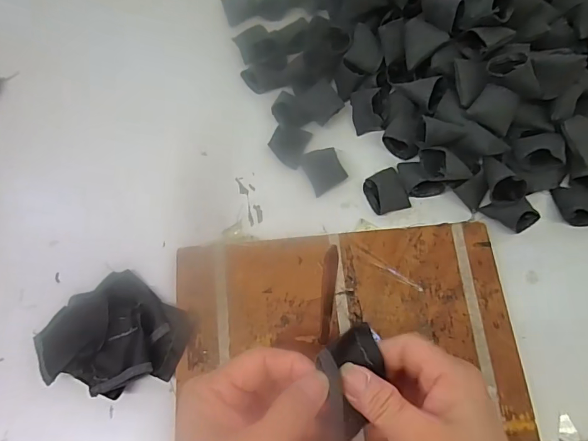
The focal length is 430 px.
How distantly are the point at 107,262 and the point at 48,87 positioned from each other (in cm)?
22.4

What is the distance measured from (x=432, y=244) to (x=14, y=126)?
0.440 metres

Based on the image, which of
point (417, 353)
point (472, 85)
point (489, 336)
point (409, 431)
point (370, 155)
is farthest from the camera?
point (370, 155)

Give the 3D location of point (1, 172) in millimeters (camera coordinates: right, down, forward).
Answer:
(-294, -48, 428)

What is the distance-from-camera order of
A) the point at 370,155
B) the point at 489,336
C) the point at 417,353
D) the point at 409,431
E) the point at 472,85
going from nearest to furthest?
the point at 409,431, the point at 417,353, the point at 489,336, the point at 472,85, the point at 370,155

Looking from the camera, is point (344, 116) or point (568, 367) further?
point (344, 116)

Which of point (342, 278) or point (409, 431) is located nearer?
point (409, 431)

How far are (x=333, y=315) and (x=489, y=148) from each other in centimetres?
19.0

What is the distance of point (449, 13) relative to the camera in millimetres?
372

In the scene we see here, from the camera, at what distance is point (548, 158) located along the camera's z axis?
368 millimetres

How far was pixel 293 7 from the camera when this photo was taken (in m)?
0.471

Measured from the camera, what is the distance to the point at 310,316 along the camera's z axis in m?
0.351

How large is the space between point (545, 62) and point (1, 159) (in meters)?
0.513

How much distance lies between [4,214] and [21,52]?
20.1 cm

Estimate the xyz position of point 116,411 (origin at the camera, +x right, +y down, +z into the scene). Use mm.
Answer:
(-142, 153, 340)

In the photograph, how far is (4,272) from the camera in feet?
1.264

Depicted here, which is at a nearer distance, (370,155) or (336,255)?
(336,255)

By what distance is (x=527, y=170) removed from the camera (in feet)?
1.222

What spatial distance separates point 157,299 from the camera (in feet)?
1.190

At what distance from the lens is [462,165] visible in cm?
36.6

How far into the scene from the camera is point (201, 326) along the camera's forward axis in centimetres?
35.1

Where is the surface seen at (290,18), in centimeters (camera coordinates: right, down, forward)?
(-0.3, -22.3, 46.9)

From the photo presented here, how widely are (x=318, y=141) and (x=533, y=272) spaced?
0.742 feet
